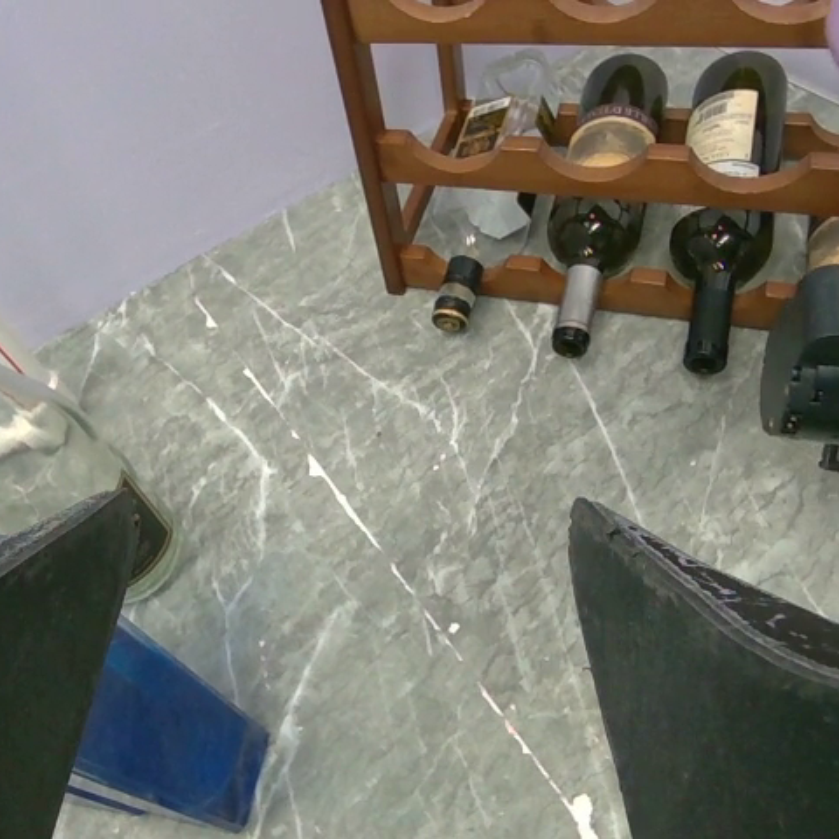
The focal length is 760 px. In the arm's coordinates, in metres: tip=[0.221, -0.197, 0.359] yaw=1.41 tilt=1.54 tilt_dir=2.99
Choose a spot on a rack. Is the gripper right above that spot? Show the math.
Rack: pixel (624, 175)
Spot straight below the gripper: (459, 824)
Offset right in the picture: about 0.138 m
Offset up in the picture: about 0.360 m
Picture right, in the arm's axes = (cos(yaw), sin(yaw)) = (cos(1.41), sin(1.41)) = (0.160, 0.987)
Picture up, in the arm's axes = (-sin(yaw), cos(yaw)) = (-0.987, 0.160)
Move = offset right * picture right + offset up * picture up = 0.138 * (0.160, 0.987) + 0.360 * (-0.987, 0.160) = (-0.333, 0.194) m
Target = tip + move = (0.221, -0.197) + (-0.333, 0.194) = (-0.112, -0.003) m
Length of the move = sqrt((-0.333)^2 + 0.194^2) = 0.385 m
Lined up (within 0.02 m)? 0.385 >= 0.02, so no
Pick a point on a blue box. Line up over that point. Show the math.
Blue box: pixel (158, 734)
Spot straight below the gripper: (459, 824)
Offset right in the picture: about -0.123 m
Offset up in the picture: about 0.014 m
Picture right, in the arm's axes = (cos(yaw), sin(yaw)) = (cos(1.41), sin(1.41)) = (0.160, 0.987)
Picture up, in the arm's axes = (-sin(yaw), cos(yaw)) = (-0.987, 0.160)
Move = offset right * picture right + offset up * picture up = -0.123 * (0.160, 0.987) + 0.014 * (-0.987, 0.160) = (-0.033, -0.119) m
Target = tip + move = (0.221, -0.197) + (-0.033, -0.119) = (0.188, -0.316) m
Length of the move = sqrt((-0.033)^2 + (-0.119)^2) = 0.123 m
Lined up already (within 0.02 m)? 0.123 >= 0.02, so no
